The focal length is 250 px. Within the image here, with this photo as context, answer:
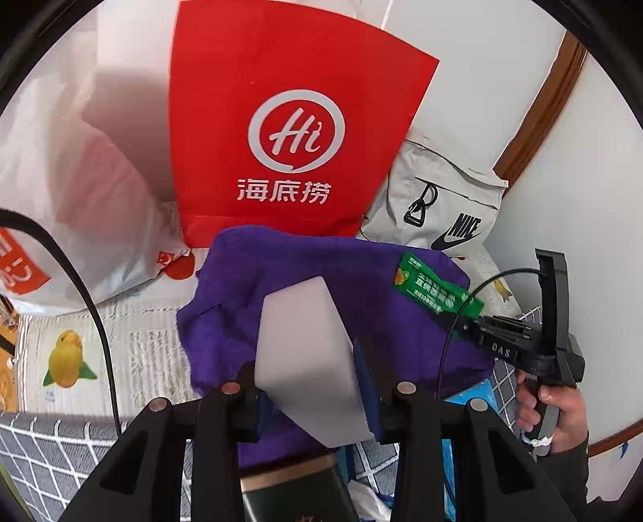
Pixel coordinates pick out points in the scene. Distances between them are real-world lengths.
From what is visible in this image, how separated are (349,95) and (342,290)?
0.21 m

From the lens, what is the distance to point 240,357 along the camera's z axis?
7.78 inches

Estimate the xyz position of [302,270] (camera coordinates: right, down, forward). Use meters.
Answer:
(-0.018, -0.010, 0.295)

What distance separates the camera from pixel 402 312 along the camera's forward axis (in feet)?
1.01

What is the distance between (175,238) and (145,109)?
186mm

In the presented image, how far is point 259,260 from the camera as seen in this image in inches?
10.67

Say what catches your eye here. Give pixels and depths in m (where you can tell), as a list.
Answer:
- white foam sponge block (305, 353): 0.085 m
- purple towel (321, 273)
- red Haidilao paper bag (281, 120): 0.173 m
- white plastic bag (80, 200)
- green packet (434, 287): 0.282 m
- grey checked sheet (60, 453)

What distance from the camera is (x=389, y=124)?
0.645ft

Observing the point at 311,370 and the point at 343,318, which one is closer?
the point at 311,370

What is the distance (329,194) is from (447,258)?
9.01 inches

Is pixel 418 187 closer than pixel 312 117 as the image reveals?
No

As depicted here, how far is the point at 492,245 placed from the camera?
0.61 meters

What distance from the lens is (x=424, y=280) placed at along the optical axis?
291mm

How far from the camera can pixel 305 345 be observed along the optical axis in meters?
0.09

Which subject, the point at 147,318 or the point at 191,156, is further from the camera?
the point at 147,318

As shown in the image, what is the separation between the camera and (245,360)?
201 mm

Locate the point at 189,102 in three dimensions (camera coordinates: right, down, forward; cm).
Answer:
(-10.0, -13.9, 13.6)

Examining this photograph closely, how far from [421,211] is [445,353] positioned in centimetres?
19.4
